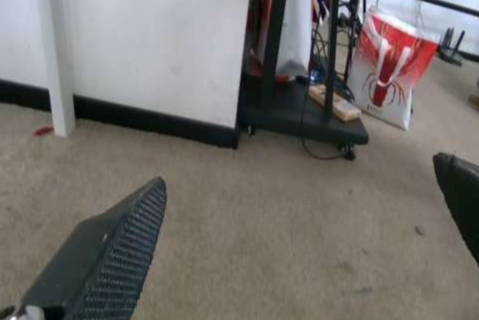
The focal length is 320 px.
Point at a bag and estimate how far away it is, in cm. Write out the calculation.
Location: (391, 59)
Edges: (354, 56), (419, 79)
Apparent size = sqrt((419 - 354)^2 + (79 - 56)^2) = 69 px
Actual size ≈ 25.8 cm
Distance = focal length * actual size / apparent size = 320 * 25.8 / 69 = 119.7 cm
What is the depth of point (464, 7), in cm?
261.2
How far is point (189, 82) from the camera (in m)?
0.845
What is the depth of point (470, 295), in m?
0.691
